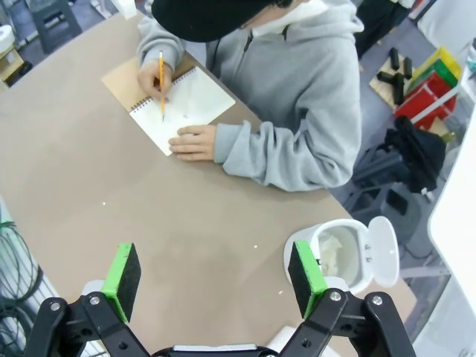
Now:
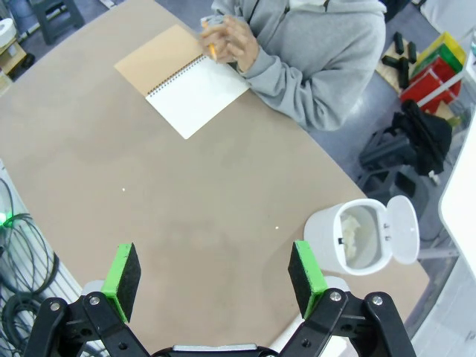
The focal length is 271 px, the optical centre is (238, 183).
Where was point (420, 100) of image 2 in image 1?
[414, 116]
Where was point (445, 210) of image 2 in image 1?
[434, 228]
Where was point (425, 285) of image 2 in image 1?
[412, 304]
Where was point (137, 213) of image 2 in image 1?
[117, 228]
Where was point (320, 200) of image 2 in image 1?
[302, 219]
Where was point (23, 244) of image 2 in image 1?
[9, 251]
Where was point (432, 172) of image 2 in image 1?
[425, 189]
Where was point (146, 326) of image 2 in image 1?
hidden
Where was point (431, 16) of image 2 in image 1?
[428, 31]
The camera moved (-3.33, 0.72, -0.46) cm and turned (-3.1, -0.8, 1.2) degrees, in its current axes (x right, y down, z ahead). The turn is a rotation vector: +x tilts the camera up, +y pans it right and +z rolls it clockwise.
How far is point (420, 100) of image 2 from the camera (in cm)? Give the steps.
Same point in image 1: (414, 116)
Lens distortion: too large to triangulate
Estimated depth ≈ 164.9 cm
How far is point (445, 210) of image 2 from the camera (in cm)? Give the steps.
Same point in image 1: (434, 228)
Lens distortion: too large to triangulate
Estimated depth ≈ 63.1 cm
